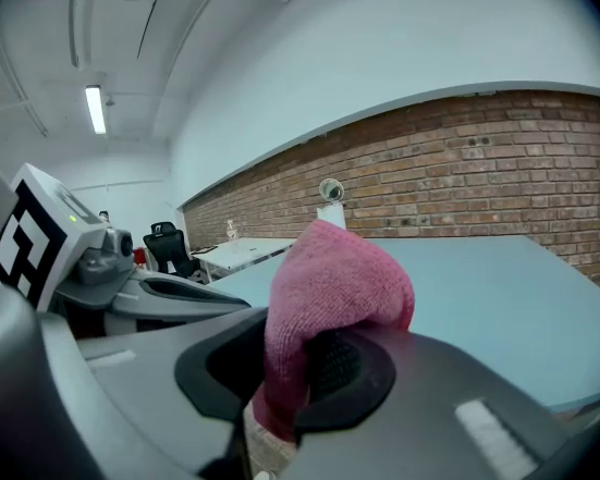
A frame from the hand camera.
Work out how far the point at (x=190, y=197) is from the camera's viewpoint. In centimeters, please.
Around 236.3 cm.
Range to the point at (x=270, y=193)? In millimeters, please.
It's roughly 1353 mm from the lens.
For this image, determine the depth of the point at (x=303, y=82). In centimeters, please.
About 76.7 cm.
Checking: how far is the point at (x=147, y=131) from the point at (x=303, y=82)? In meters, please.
Around 4.112 m, point to point.
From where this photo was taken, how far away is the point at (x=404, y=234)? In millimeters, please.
Looks like 793 mm.
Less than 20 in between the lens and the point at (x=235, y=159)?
no
